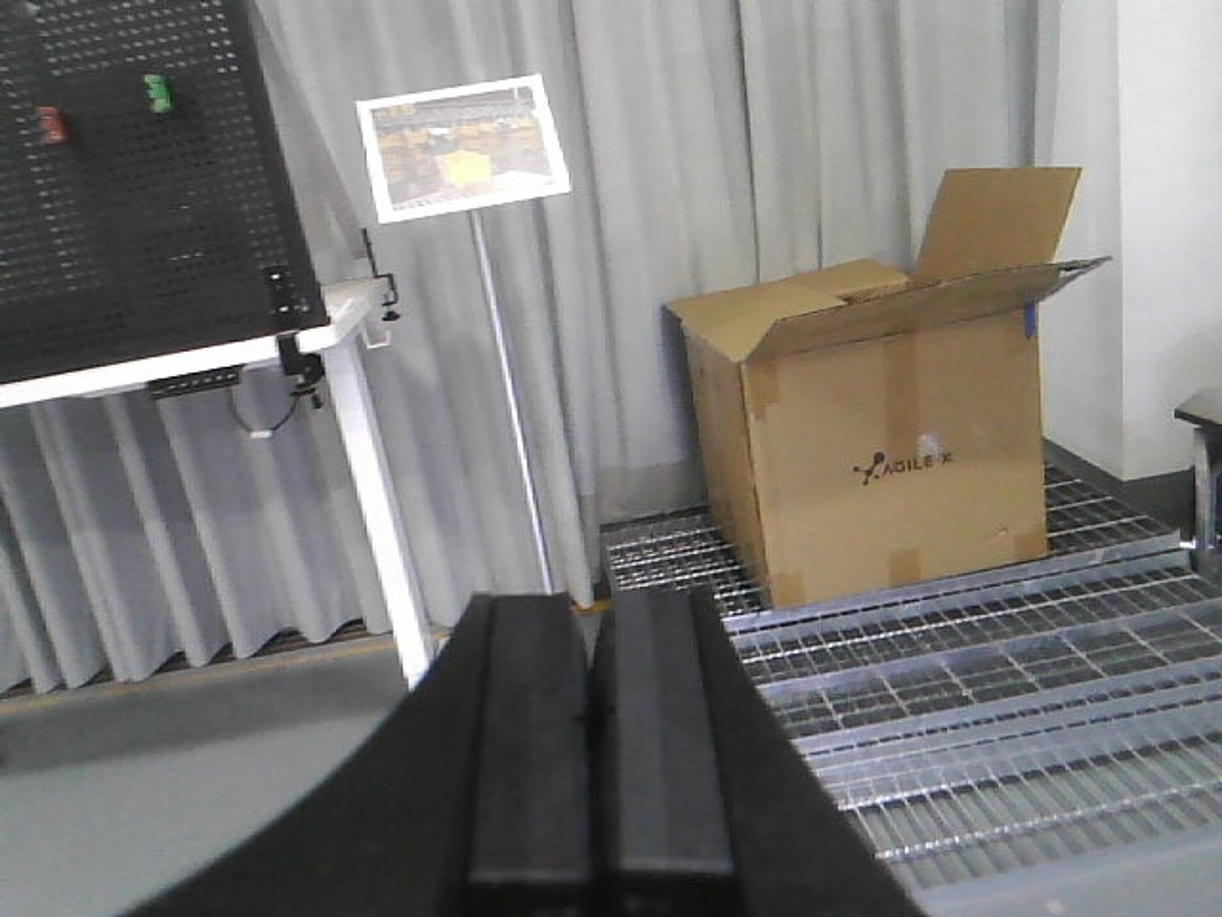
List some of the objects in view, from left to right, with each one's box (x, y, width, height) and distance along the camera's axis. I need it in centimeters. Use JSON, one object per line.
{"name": "black perforated panel", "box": [0, 0, 327, 382], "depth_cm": 125.4}
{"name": "white table", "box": [0, 279, 433, 405], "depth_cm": 144.2}
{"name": "black clamp", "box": [277, 332, 48, 77], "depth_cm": 140.0}
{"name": "white sign stand", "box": [357, 75, 214, 519], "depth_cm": 144.2}
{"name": "metal wire rack", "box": [605, 466, 617, 424], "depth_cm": 142.8}
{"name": "brown cardboard box", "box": [668, 168, 436, 440], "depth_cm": 152.8}

